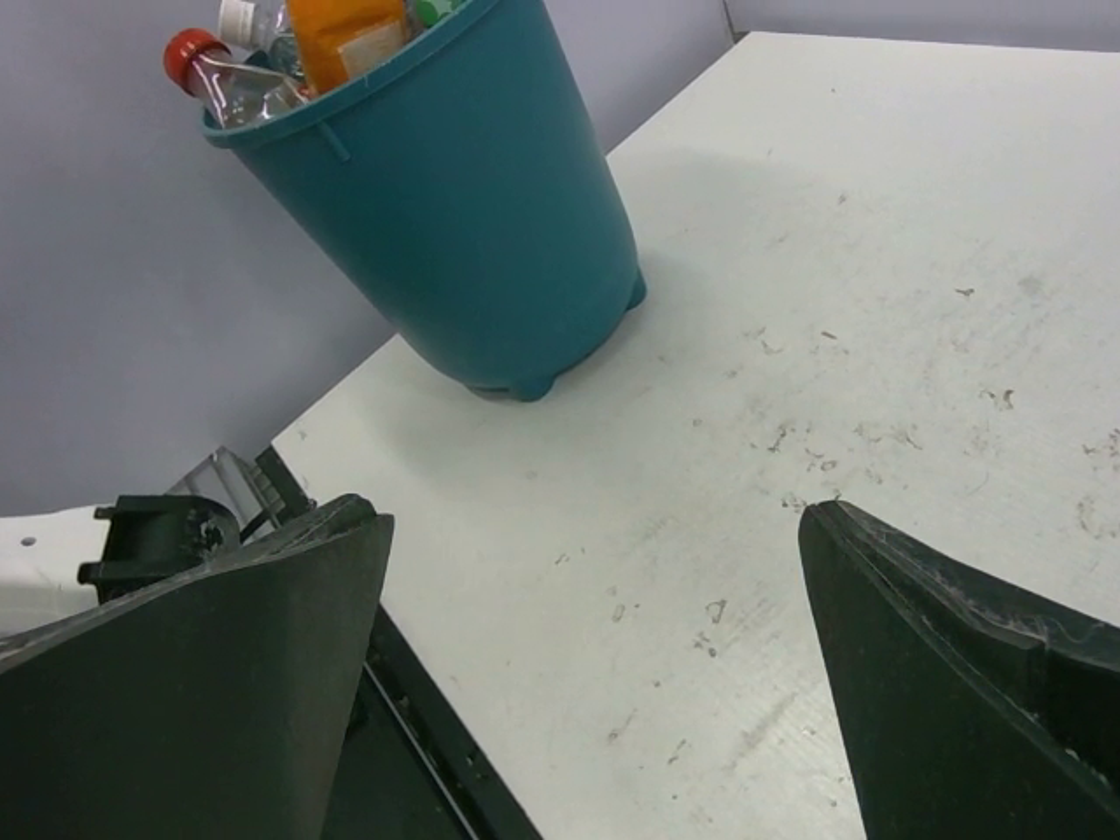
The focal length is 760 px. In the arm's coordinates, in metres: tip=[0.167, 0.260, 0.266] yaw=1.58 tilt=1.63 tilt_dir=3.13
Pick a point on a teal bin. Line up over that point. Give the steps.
Teal bin: at (434, 170)
Spot straight below the gripper: below the image
Offset right in the image ≈ -0.131 m
Offset up in the image ≈ 0.324 m
Image right, in the arm's axes = (cos(yaw), sin(yaw)) = (cos(1.58), sin(1.58)) = (-0.009, 1.000)
Image up, in the arm's axes = (-sin(yaw), cos(yaw)) = (-1.000, -0.009)
Move = offset right × image right + offset up × image up = -0.131 × (-0.009, 1.000) + 0.324 × (-1.000, -0.009) = (-0.323, -0.134) m
Goal = tip + move = (0.167, 0.260) + (-0.323, -0.134) = (-0.156, 0.126) m
Length of the move = √((-0.323)² + (-0.134)²) = 0.350 m
Lined up already (within 0.02 m)? 0.350 ≥ 0.02, so no
